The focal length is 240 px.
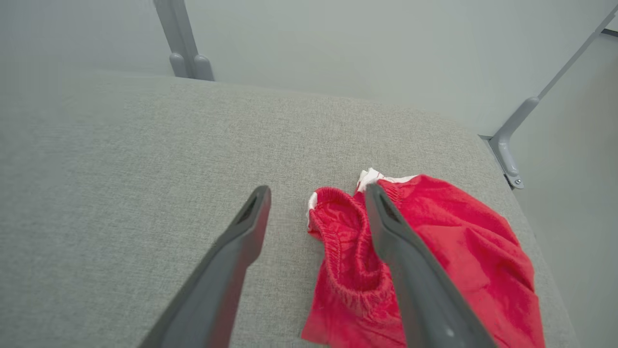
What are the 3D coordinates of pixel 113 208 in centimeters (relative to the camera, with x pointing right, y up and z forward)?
(-17.0, -3.1, 20.3)

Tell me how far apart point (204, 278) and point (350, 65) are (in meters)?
0.658

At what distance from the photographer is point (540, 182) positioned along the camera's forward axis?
800mm

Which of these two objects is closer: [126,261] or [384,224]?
[384,224]

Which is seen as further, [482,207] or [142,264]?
[482,207]

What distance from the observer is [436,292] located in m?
0.063

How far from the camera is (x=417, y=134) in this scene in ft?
1.051

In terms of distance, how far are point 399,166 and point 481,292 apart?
14.7 centimetres

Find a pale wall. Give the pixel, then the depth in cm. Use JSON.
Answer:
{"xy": [338, 43], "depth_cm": 58.2}

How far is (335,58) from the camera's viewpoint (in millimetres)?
614

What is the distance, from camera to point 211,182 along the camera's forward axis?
9.06 inches

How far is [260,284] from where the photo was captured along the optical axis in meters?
0.180

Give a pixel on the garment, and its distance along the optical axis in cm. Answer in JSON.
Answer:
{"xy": [458, 237], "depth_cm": 17.4}

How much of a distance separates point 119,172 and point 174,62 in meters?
0.547

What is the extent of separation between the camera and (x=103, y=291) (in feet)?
0.546

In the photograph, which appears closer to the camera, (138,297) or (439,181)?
(138,297)

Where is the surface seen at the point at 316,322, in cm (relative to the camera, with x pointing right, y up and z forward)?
(0.6, -9.8, 15.5)

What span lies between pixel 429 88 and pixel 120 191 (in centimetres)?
73.3

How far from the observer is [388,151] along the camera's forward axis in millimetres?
289
